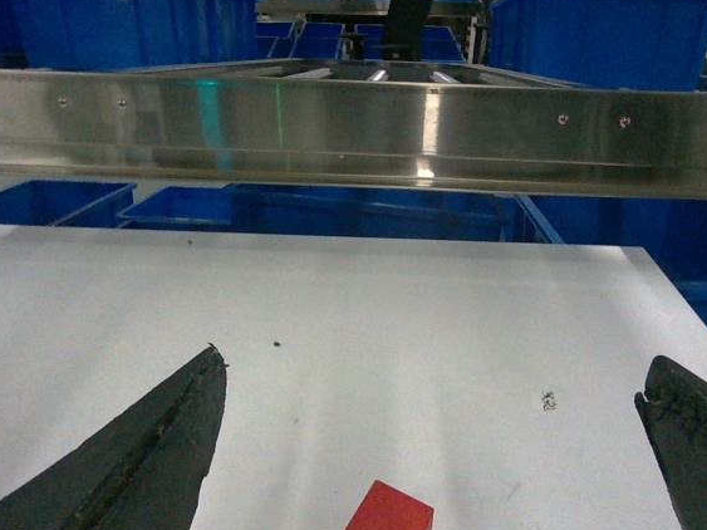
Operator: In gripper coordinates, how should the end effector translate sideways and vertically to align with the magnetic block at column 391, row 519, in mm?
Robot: 10 millimeters left, 170 millimeters down
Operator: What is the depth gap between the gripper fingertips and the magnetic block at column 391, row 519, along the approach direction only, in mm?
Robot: roughly 75 millimeters
